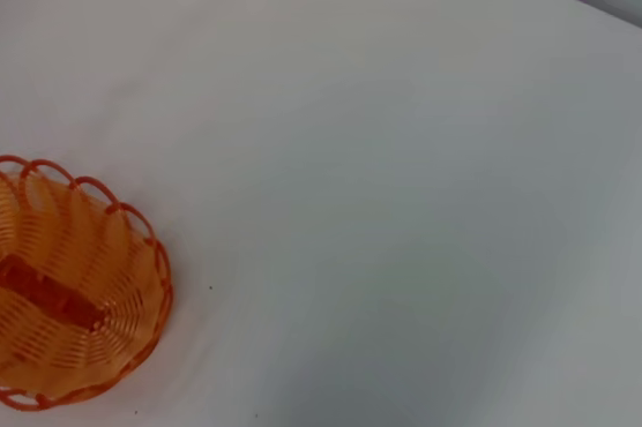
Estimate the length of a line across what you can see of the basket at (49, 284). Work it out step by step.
Real size ≈ 15.3 cm
Edges: (47, 160), (47, 409)
Apparent size = 409 - 160 = 249 px
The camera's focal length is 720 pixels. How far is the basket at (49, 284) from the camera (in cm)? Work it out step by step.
Depth = focal length × real size / apparent size = 720 × 15.3 / 249 = 44.2 cm
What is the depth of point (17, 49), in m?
0.47
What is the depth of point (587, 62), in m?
0.47
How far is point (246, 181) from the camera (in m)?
0.45
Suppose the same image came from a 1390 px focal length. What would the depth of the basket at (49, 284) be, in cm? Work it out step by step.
Depth = focal length × real size / apparent size = 1390 × 15.3 / 249 = 85.4 cm
